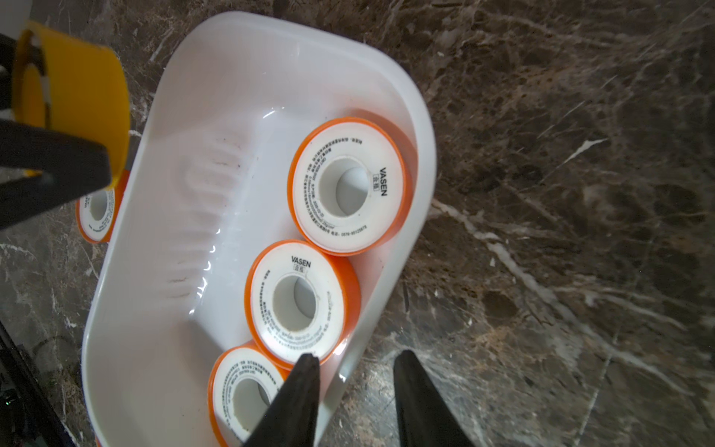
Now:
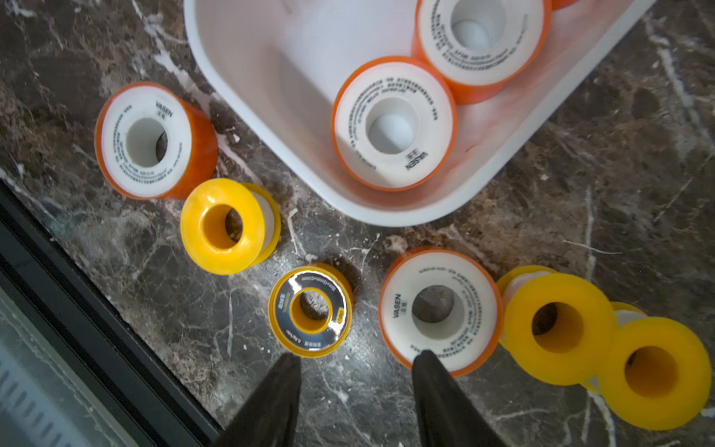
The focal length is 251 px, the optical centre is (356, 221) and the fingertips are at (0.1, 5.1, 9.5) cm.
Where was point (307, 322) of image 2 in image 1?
out of view
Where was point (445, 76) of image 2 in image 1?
[278, 356]
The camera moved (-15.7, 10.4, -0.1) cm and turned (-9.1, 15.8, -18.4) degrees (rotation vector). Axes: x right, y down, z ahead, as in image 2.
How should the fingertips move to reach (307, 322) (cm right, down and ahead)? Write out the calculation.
Same point in image 1: out of view, so can't triangulate
Depth by eye ~ 17.5 cm
Right of the camera ~ -3.4 cm
Down from the camera ~ 6.6 cm
From the fingertips = (right, down, depth) - fingertips = (-3.4, 6.6, 17.5) - (0.1, 5.1, 9.5) = (-3.5, 1.5, 8.0) cm
If I closed now, would that point be between the fingertips? no
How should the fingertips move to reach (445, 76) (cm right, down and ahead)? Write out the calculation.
Same point in image 1: (278, 356)
Lens distortion: small
Corrected for the turn = (278, 356) rotated by (9.1, -15.8, 18.4) degrees = (164, 280)
Disparity in x = 164 - 445 = -281 px
Pixels from centre = 164 - 356 = -192 px
Depth = (focal length * move right - pixels from centre * move ahead) / disparity = (251 * (-15.7) - (-192) * (-0.1)) / (-281) = (-3940.7 - 19.2) / (-281) = -3959.9 / (-281) = 14.1 cm
Right of the camera ~ 5.0 cm
Down from the camera ~ -7.6 cm
From the fingertips = (right, down, depth) - fingertips = (5.0, -7.6, 14.1) - (0.1, 5.1, 9.5) = (4.9, -12.7, 4.6) cm
If I closed now, would that point be between the fingertips? no
